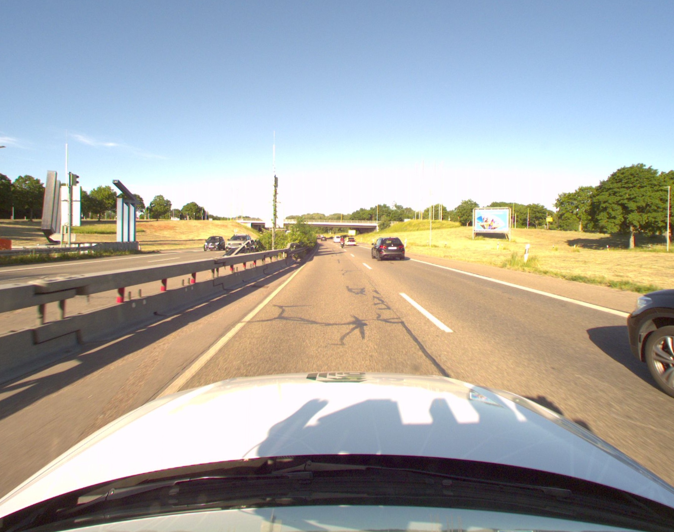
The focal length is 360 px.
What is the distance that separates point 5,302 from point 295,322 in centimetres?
399

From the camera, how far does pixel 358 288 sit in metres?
10.7

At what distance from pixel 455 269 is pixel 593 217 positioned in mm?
66827

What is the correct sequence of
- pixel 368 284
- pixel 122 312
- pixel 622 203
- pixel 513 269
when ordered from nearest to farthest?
pixel 122 312 < pixel 368 284 < pixel 513 269 < pixel 622 203

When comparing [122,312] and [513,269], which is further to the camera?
[513,269]

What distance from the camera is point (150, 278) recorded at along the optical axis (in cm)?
638

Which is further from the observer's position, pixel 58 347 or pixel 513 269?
pixel 513 269

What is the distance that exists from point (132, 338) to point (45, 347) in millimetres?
1048

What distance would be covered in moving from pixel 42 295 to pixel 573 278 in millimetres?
13825

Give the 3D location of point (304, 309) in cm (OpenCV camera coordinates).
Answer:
(-70, 90, 772)

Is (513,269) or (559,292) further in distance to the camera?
(513,269)

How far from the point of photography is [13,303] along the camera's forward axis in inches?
151

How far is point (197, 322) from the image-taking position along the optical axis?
6.39 metres

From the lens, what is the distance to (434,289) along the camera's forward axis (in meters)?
10.3

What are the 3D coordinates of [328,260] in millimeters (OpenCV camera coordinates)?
(-633, -376, 23864)

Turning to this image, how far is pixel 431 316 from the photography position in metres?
6.92

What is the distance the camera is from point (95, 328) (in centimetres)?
518

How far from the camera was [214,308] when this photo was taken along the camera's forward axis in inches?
296

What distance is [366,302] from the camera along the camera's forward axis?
8.48 m

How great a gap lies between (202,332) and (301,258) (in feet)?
62.7

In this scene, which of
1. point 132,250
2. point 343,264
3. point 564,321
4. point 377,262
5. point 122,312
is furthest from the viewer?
point 132,250

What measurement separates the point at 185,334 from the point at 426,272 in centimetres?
1110

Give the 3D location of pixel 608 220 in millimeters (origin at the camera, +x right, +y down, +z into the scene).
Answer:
(44762, -7562, 59871)
